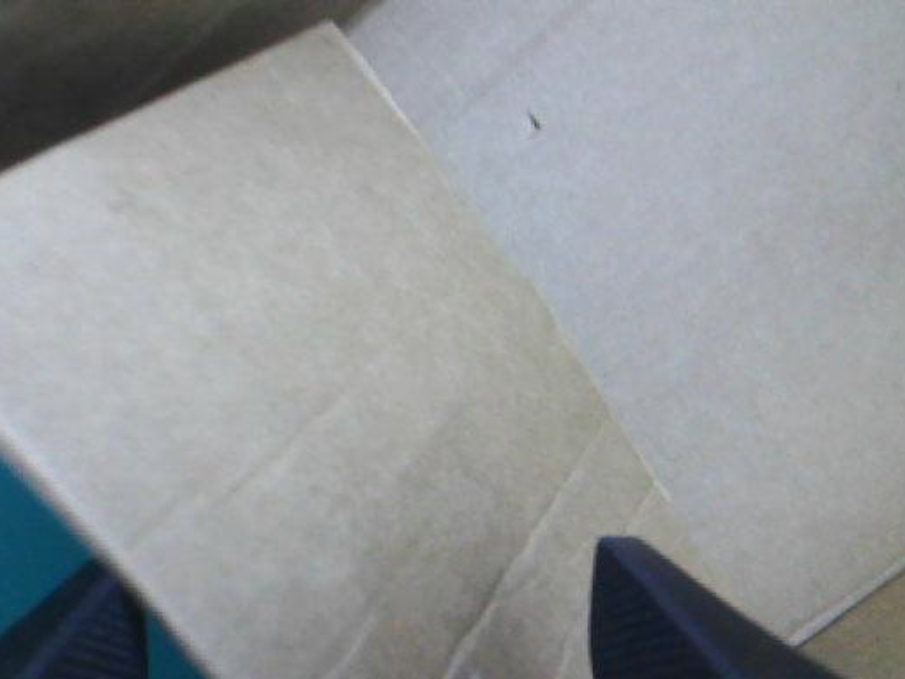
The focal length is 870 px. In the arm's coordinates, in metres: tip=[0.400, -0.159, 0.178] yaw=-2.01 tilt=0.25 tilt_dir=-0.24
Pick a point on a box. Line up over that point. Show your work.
Box: at (295, 406)
Where the gripper would land: (368, 599)
Offset right in the image: about -0.011 m
Offset up in the image: about 0.027 m
Image right, in the arm's axes = (cos(yaw), sin(yaw)) = (cos(-2.01), sin(-2.01)) = (-0.425, -0.905)
Image up, in the arm's axes = (-sin(yaw), cos(yaw)) = (0.905, -0.425)
Move = offset right * image right + offset up * image up = -0.011 * (-0.425, -0.905) + 0.027 * (0.905, -0.425) = (0.029, -0.002) m
Target = tip + move = (0.400, -0.159) + (0.029, -0.002) = (0.429, -0.161) m
Distance to move = sqrt(0.029^2 + (-0.002)^2) = 0.029 m
Already lined up (within 0.02 m)? 0.029 >= 0.02, so no
